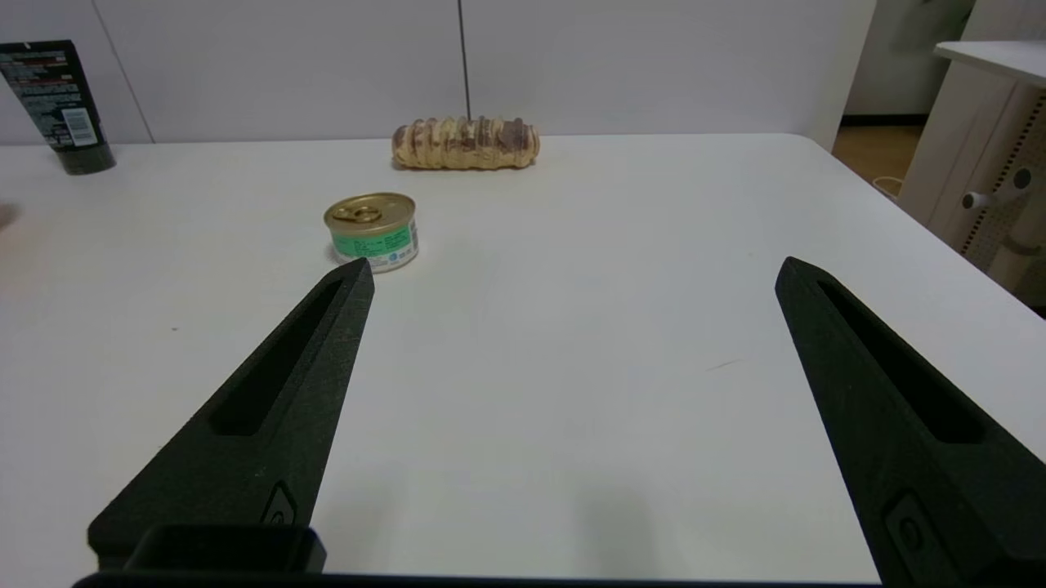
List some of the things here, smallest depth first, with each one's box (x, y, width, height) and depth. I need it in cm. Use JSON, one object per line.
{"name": "green tin can", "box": [324, 193, 94, 80], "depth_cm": 38.1}
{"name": "black squeeze tube", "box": [0, 40, 116, 135], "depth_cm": 53.3}
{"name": "brown ridged roll", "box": [392, 117, 148, 53], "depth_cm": 53.4}
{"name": "white cabinet", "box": [462, 0, 412, 146], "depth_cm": 59.2}
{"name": "white cabinet", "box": [97, 0, 369, 142], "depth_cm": 61.2}

